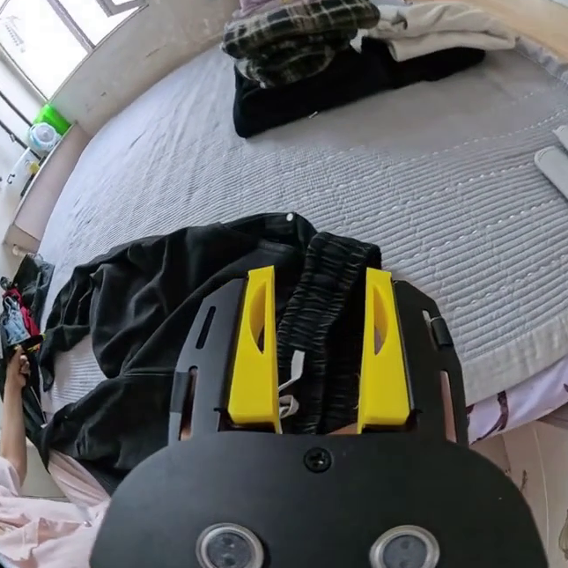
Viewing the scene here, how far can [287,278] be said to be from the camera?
0.855 ft

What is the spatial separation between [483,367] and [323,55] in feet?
1.559

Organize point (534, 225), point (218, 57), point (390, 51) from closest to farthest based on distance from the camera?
1. point (534, 225)
2. point (390, 51)
3. point (218, 57)

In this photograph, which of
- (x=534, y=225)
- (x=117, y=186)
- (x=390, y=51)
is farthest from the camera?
(x=117, y=186)

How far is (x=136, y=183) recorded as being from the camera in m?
0.620

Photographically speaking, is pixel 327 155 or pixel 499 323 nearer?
pixel 499 323

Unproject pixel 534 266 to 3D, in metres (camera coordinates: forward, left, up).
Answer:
(0.161, -0.246, 0.013)

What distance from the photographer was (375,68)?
12.01 inches

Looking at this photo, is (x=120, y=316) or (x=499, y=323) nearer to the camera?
(x=499, y=323)

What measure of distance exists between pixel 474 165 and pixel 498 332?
206 millimetres

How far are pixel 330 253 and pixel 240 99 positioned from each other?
1.222ft

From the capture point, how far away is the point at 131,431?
30.9cm

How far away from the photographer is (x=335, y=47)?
0.275 metres

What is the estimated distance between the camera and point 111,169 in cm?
83.3

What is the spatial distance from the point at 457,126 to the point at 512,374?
33.7 centimetres

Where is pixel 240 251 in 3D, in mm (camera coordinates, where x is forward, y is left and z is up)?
(294, 52, 38)

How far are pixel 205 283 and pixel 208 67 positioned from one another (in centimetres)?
123.8

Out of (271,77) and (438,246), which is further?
(271,77)

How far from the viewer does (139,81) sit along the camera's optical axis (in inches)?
51.30

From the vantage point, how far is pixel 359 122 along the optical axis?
1.093 ft

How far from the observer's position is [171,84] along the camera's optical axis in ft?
3.457

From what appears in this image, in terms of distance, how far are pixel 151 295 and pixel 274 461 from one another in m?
0.360

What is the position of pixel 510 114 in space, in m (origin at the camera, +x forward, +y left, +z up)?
(0.214, -0.340, 0.260)
